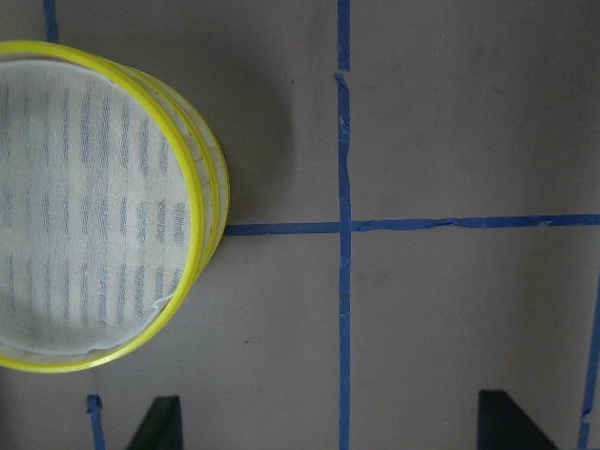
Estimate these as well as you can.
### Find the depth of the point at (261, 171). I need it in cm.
Roughly 42.8 centimeters.

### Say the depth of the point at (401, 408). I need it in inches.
Roughly 18.8 inches.

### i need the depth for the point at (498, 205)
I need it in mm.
Roughly 436 millimeters.

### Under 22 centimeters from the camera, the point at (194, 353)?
No.

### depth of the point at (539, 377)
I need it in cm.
Roughly 47.1 centimeters.

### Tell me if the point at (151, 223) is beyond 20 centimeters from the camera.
Yes.

